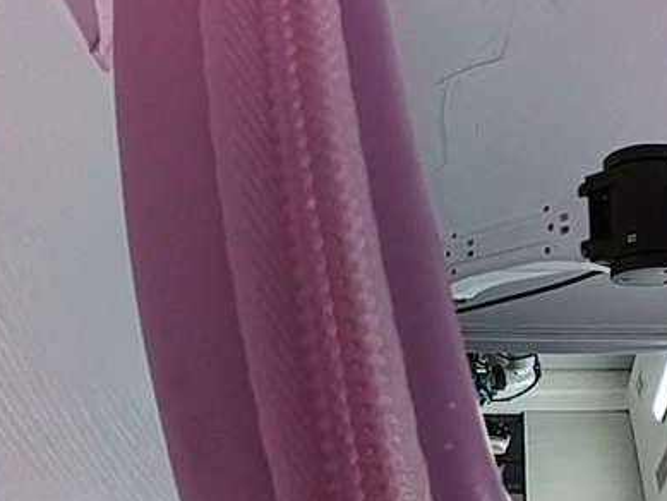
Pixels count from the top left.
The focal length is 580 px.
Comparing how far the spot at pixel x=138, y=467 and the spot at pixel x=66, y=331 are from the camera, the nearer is the spot at pixel x=66, y=331.
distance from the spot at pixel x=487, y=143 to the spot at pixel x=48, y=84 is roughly 57.3 cm
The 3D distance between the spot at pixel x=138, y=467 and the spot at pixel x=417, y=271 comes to 30.0 cm.
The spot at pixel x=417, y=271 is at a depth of 6.1 cm.
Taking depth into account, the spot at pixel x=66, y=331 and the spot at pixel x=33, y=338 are 2.4 cm apart.
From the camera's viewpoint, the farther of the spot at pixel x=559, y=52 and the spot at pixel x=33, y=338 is the spot at pixel x=559, y=52.
